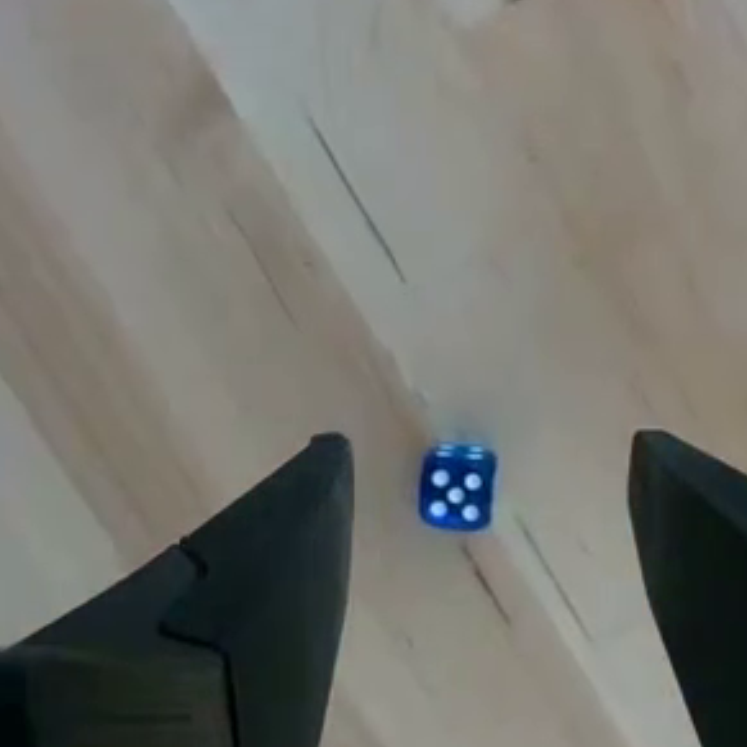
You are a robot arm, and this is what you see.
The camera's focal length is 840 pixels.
### Need depth of the small blue die from the camera. Report lengths in inches.
6 inches

### Measured side to side, is the small blue die larger than 1 inch? Answer yes or no.
No

